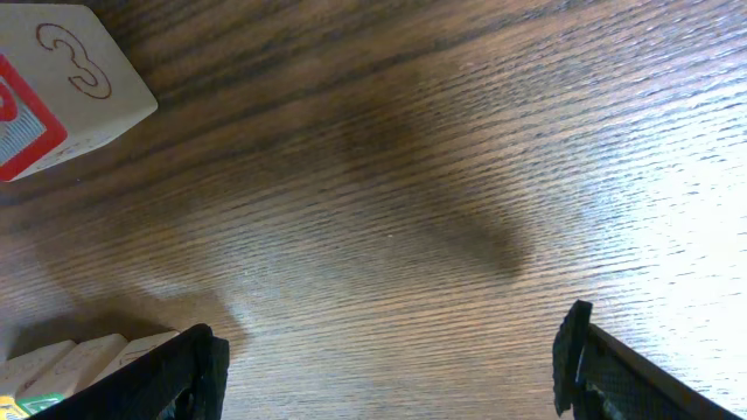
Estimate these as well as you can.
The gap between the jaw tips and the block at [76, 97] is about 9.3 cm.
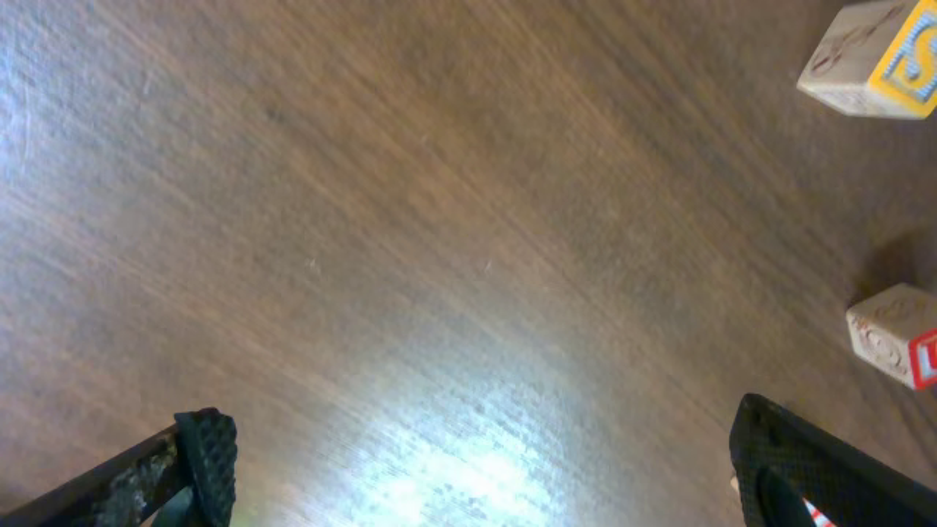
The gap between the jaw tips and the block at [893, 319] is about 22.4 cm.
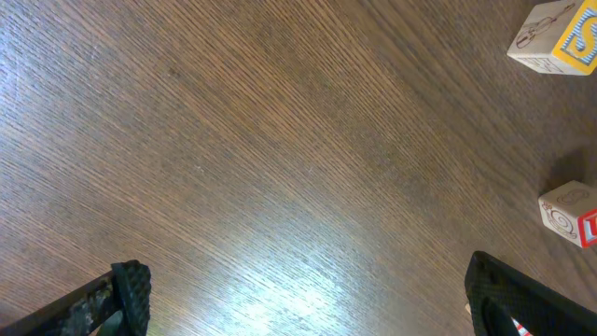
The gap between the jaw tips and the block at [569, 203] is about 22.4 cm.
